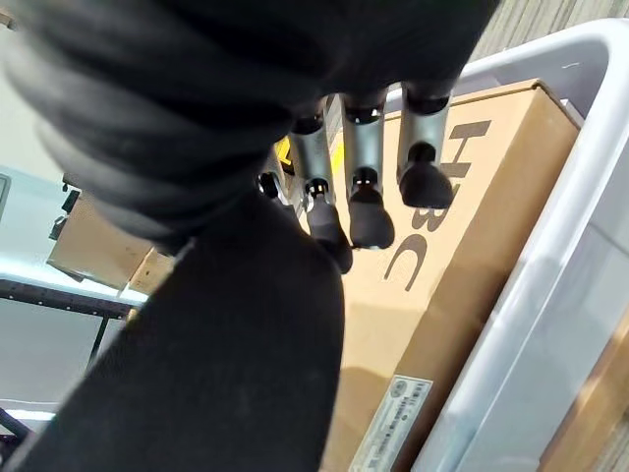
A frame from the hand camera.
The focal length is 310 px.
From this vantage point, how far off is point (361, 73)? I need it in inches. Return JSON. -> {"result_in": 2.9}
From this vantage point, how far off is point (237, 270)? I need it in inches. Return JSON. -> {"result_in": 2.8}
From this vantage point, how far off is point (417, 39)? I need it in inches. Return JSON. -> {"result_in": 2.7}
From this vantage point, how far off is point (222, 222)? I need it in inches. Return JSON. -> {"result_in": 2.9}
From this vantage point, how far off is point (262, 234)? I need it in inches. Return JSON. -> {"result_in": 3.1}
